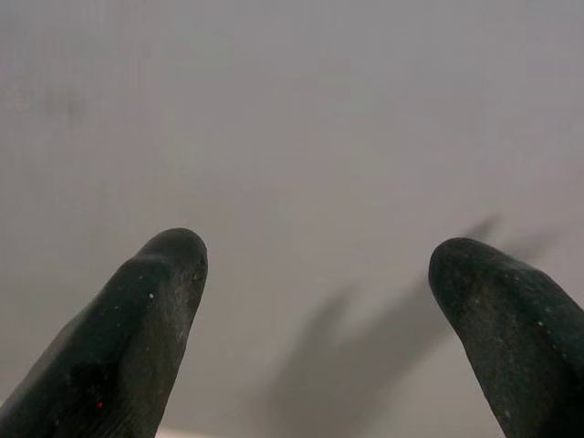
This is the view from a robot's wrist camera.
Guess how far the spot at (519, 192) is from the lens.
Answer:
approx. 23 centimetres
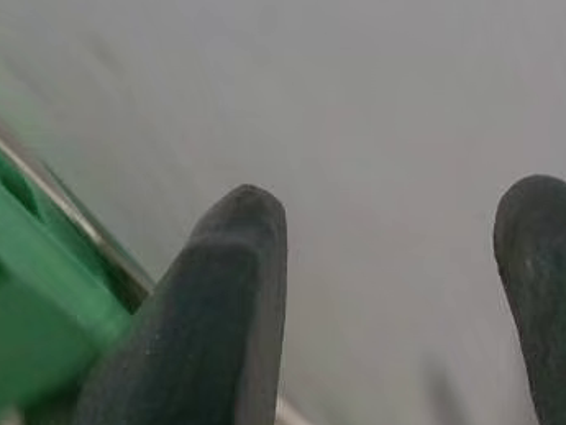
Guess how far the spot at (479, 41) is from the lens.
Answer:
approx. 16 centimetres
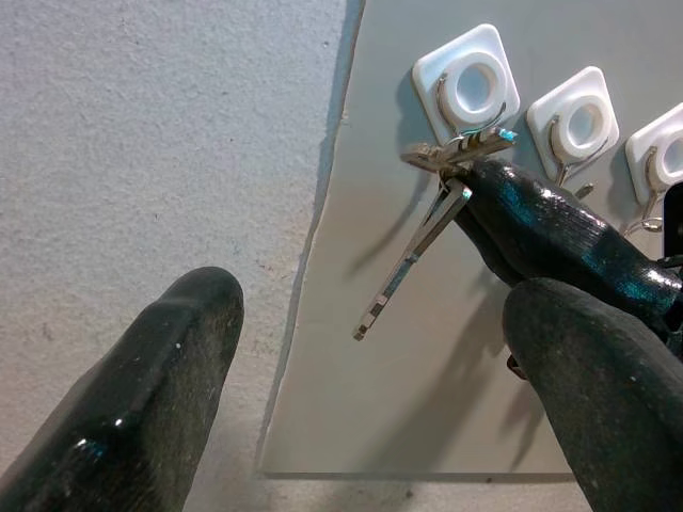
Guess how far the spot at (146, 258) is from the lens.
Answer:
approx. 18 centimetres
